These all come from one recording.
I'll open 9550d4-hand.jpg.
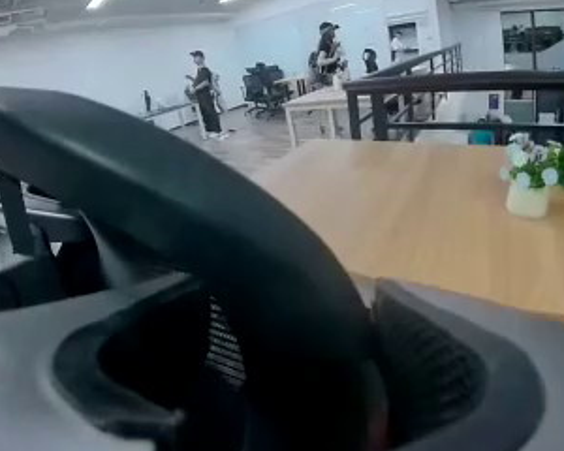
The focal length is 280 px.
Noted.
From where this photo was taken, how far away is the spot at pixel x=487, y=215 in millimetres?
About 643 mm.
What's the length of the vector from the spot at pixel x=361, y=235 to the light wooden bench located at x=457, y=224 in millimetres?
About 242 mm.
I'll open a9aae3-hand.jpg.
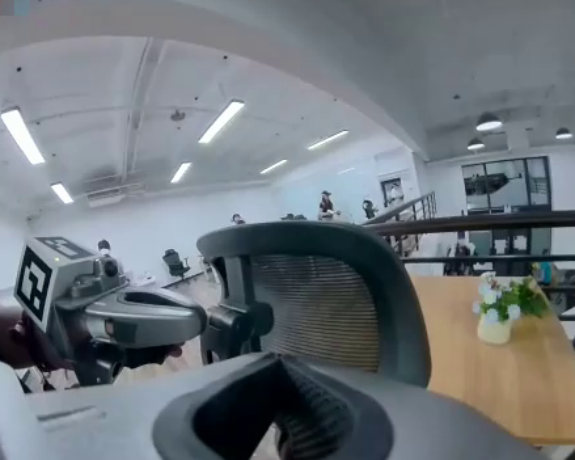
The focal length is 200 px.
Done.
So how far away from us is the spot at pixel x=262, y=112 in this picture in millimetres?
About 4188 mm.
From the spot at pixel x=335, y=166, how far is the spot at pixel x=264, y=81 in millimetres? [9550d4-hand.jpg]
About 4926 mm.
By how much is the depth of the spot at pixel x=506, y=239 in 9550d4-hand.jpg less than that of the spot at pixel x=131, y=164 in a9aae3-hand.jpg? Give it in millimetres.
3410 mm.
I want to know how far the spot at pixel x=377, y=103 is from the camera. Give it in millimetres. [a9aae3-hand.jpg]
About 2092 mm.
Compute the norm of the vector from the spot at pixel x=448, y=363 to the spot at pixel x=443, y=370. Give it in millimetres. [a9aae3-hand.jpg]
About 29 mm.
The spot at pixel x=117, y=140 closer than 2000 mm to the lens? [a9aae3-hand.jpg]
Nope.
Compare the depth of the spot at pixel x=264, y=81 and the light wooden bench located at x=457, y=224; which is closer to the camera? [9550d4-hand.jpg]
The light wooden bench located at x=457, y=224.
